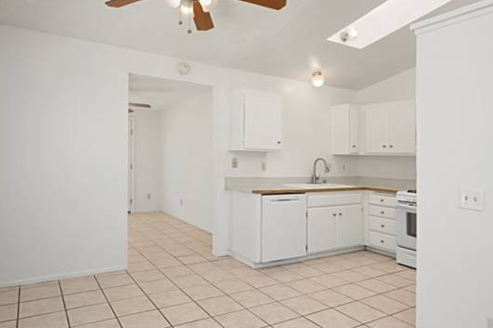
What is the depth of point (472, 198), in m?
1.930
